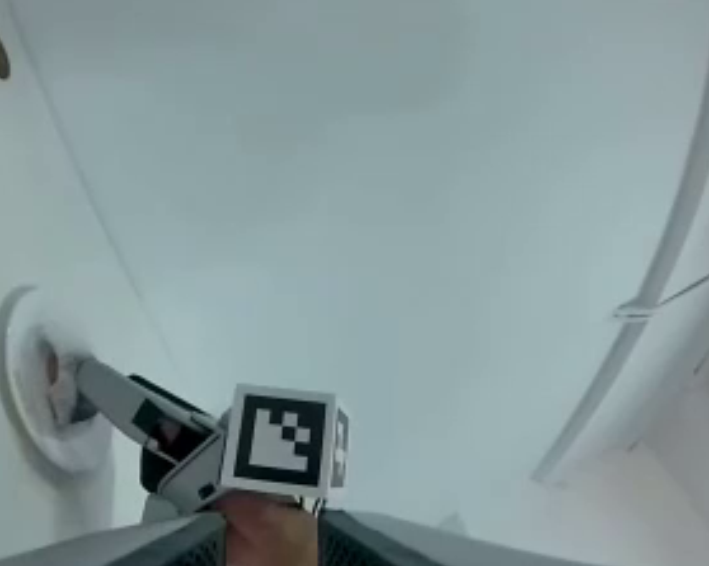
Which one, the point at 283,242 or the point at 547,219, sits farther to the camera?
the point at 547,219

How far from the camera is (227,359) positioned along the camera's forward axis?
705 millimetres

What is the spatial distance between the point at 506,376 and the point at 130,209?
3.578 ft

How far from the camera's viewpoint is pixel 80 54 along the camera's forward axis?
1.173 ft

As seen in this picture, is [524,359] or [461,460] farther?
[461,460]

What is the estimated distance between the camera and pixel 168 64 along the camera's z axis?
1.353ft

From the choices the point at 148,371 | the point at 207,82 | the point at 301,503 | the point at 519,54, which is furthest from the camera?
the point at 519,54

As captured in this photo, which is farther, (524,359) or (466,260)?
(524,359)

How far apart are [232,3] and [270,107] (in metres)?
0.144

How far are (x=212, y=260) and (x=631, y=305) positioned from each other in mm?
1308

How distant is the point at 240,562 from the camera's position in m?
0.212

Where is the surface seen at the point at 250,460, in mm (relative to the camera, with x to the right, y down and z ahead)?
(-58, 104, 202)

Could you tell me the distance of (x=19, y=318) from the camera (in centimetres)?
21.4

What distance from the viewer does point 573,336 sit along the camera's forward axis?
1.161m

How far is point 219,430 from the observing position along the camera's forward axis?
0.219 metres

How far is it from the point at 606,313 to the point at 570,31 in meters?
0.881

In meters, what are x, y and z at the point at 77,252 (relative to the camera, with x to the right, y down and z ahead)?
(-0.310, -0.041, 0.362)

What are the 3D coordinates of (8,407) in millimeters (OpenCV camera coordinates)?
(-225, 80, 180)

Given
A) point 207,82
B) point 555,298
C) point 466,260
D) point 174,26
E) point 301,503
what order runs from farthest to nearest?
point 555,298
point 466,260
point 207,82
point 174,26
point 301,503

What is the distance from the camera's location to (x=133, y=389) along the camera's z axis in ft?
0.738

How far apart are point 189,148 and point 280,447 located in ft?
1.417

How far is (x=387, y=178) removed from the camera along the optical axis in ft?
2.053

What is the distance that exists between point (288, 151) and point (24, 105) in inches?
13.63
